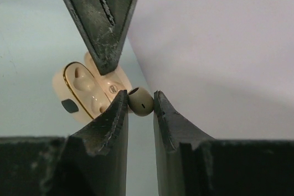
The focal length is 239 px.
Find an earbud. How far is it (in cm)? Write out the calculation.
Position in the image: (140, 102)
Endpoints: (132, 89), (149, 114)
Size in pixels = √((149 - 132)² + (114 - 89)²) = 30 px
Real size ≈ 1.8 cm
Depth = focal length × real size / size in pixels = 239 × 1.8 / 30 = 14.3 cm
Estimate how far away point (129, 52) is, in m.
0.755
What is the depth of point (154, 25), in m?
0.732
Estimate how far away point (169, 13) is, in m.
0.702
